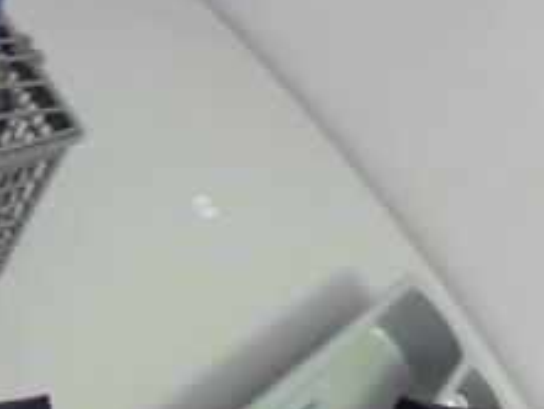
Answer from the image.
### How much distance separates the camera from point (471, 134)?
58.3 centimeters

### Estimate, in the real 3D scene, the distance from point (444, 3) to point (392, 341).
35.9 centimeters

### what is distance of point (80, 237) to the camera
33.9 centimeters

### i need the depth for point (284, 102)
64.7 centimeters

### Depth reading at point (262, 18)?
68.3 centimeters

### How far is point (392, 341) from where the picture was taken?
46.8 centimeters

### Estimate how far from the lens point (444, 3) is.
56.3 centimeters

